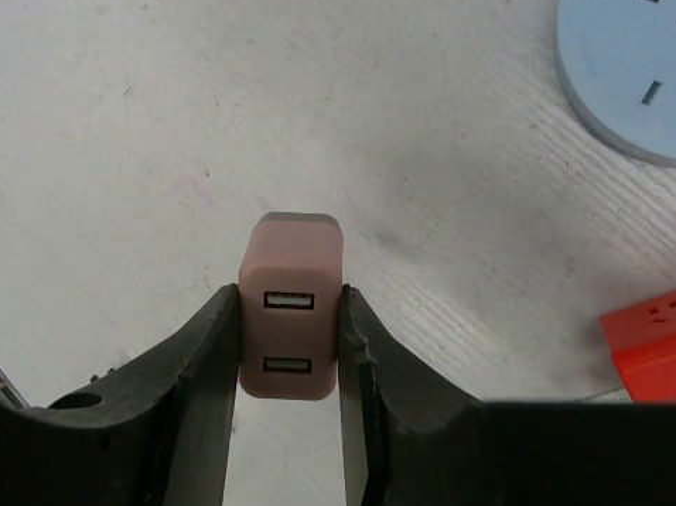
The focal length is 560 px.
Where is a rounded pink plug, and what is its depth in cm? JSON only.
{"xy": [290, 252], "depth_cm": 14.0}
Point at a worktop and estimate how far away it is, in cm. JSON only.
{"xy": [74, 61], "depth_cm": 31.1}
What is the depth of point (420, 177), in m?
0.240
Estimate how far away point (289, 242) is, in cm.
14.6
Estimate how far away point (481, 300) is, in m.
0.234
